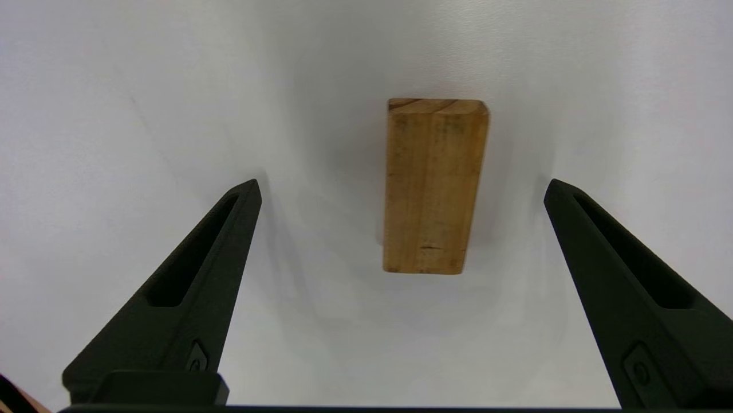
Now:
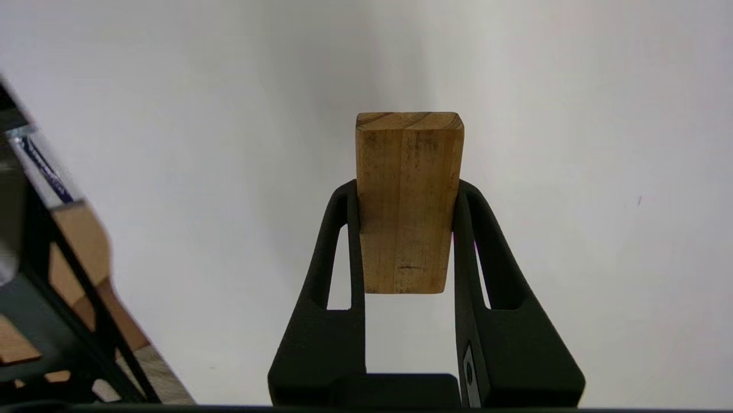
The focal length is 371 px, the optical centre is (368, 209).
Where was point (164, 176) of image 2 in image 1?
out of view
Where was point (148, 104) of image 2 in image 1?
out of view
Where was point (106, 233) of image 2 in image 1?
out of view
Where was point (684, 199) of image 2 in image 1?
out of view
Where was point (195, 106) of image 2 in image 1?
out of view
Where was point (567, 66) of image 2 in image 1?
out of view
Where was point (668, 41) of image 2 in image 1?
out of view
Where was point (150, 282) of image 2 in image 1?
out of view
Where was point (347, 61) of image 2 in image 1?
out of view
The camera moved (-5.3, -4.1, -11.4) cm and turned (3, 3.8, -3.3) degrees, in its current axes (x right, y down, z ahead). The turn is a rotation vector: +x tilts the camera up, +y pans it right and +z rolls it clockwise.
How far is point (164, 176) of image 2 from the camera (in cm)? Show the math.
Match in image 1: out of view, so can't triangulate
Depth ≈ 25.1 cm
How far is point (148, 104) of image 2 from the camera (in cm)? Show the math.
Match in image 1: out of view, so can't triangulate
Depth ≈ 23.1 cm
